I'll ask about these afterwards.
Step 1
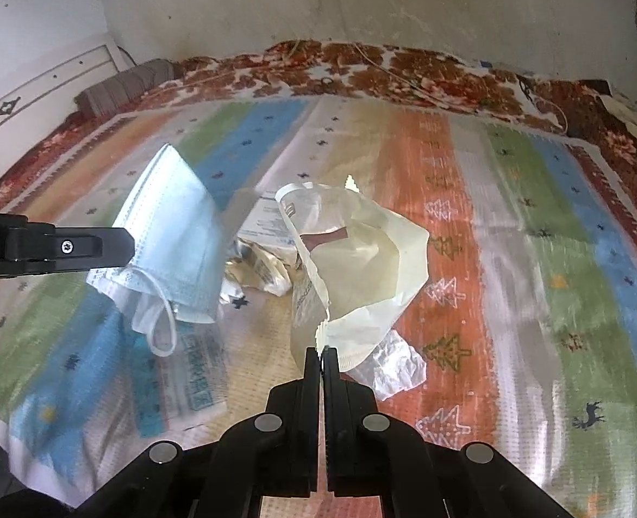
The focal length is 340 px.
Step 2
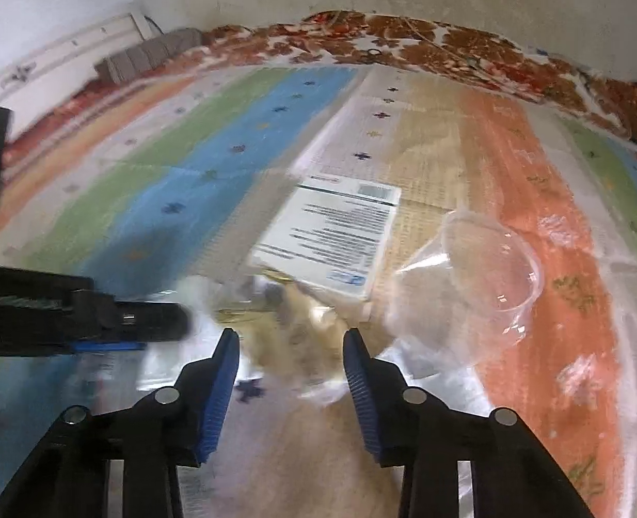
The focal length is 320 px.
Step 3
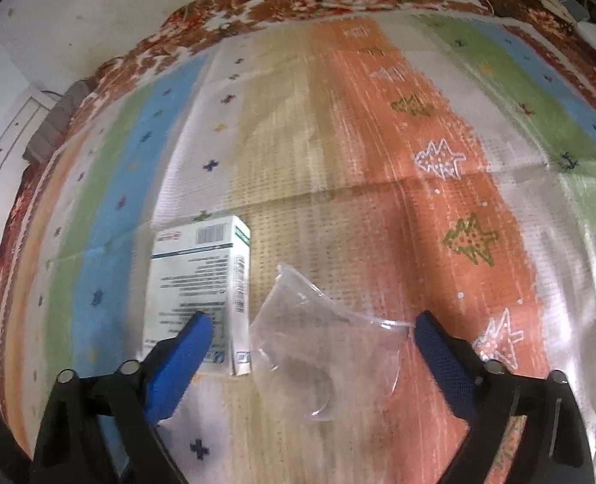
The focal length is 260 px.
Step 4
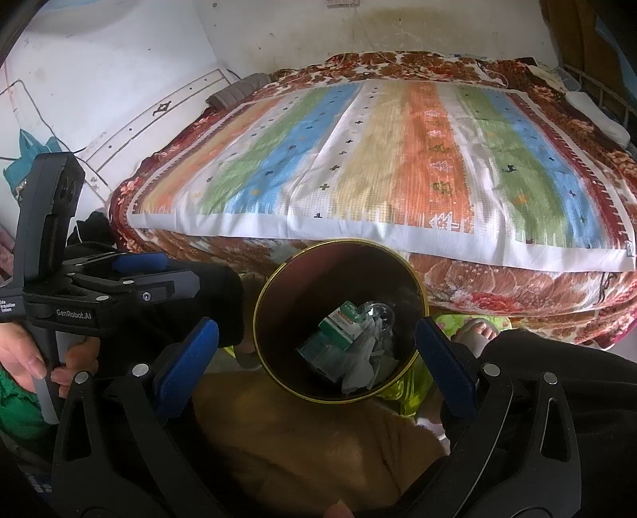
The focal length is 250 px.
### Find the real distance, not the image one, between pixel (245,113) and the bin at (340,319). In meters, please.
0.970

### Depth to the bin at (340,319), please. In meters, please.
0.457

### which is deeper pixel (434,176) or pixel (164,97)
pixel (164,97)

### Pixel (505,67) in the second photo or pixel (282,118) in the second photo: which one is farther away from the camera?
pixel (505,67) in the second photo

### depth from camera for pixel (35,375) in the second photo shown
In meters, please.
0.138

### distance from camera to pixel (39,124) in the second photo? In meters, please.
0.582

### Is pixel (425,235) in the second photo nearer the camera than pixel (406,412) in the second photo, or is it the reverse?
pixel (406,412) in the second photo

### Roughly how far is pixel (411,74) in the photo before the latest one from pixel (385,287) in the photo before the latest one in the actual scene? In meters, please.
0.241

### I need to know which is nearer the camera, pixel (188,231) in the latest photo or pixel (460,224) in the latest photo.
pixel (460,224) in the latest photo

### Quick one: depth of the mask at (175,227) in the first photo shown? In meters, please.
0.167

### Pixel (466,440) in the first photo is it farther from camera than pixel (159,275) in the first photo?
Yes.

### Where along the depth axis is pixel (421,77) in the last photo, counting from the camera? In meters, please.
0.790

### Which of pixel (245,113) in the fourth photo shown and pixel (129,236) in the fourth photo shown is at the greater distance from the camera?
pixel (245,113) in the fourth photo shown

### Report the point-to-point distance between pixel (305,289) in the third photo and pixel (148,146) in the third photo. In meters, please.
0.294

